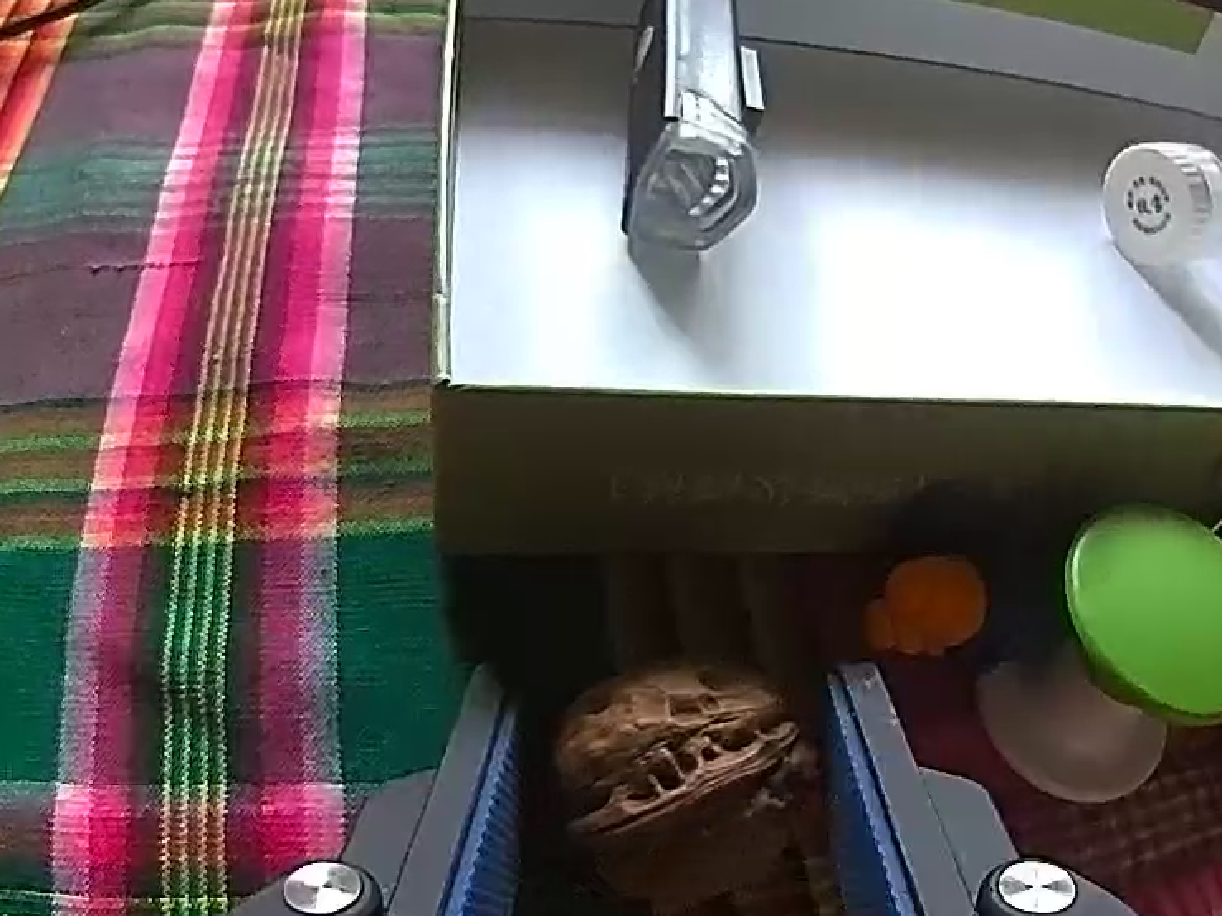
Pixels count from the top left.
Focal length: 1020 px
Comparing the walnut @ (680, 776) with the plaid table @ (15, 470), the object at greater depth is the plaid table.
Edge to edge, the walnut @ (680, 776) spans 0.028 meters.
